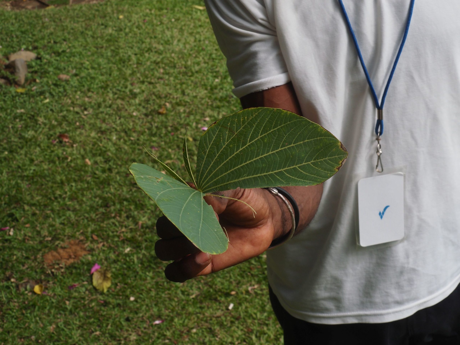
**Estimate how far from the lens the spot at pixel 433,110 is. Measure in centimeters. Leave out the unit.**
80.3

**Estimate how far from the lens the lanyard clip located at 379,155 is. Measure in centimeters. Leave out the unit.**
80.7

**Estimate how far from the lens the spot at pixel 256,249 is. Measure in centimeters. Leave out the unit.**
72.1

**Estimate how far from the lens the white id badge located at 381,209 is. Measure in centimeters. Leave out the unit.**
83.8

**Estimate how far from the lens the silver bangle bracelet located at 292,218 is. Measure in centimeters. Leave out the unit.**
77.3

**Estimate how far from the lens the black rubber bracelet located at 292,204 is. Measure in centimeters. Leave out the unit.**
77.4

